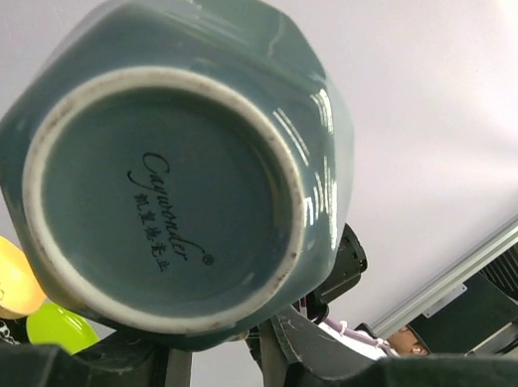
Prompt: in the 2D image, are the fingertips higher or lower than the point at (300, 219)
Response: lower

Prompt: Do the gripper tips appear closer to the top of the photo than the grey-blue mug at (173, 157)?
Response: no

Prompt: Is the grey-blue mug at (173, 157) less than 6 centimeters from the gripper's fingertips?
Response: no

